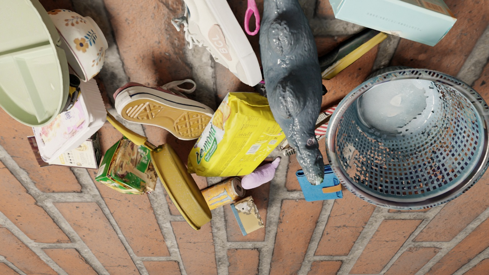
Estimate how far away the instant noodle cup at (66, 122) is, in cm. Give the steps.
Edge pixels: (39, 152), (100, 93)
True span ≈ 15.9 cm
Span in the image = √((100 - 39)² + (152 - 93)²) = 85 px
Focal length ≈ 350 px
Depth = focal length · true span / span in the image = 350 · 15.9 / 85 = 65.5 cm
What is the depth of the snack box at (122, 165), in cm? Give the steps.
Edge pixels: (103, 156), (156, 182)
True span ≈ 13.4 cm
Span in the image = √((156 - 103)² + (182 - 156)²) = 59 px
Depth = focal length · true span / span in the image = 350 · 13.4 / 59 = 79.5 cm
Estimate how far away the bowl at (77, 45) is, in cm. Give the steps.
Edge pixels: (56, 9), (90, 79)
True span ≈ 12.3 cm
Span in the image = √((90 - 56)² + (79 - 9)²) = 78 px
Depth = focal length · true span / span in the image = 350 · 12.3 / 78 = 55.2 cm
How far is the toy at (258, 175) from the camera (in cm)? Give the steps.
Edge pixels: (241, 184), (278, 164)
True span ≈ 10.4 cm
Span in the image = √((278 - 241)² + (184 - 164)²) = 42 px
Depth = focal length · true span / span in the image = 350 · 10.4 / 42 = 86.7 cm
